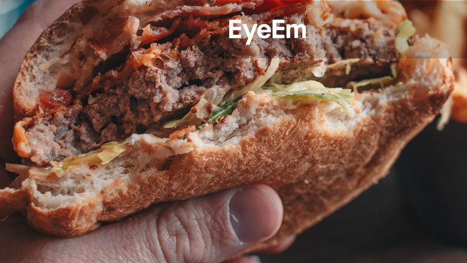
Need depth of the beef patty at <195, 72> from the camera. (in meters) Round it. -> 0.23
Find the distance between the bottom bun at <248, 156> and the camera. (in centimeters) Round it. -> 22
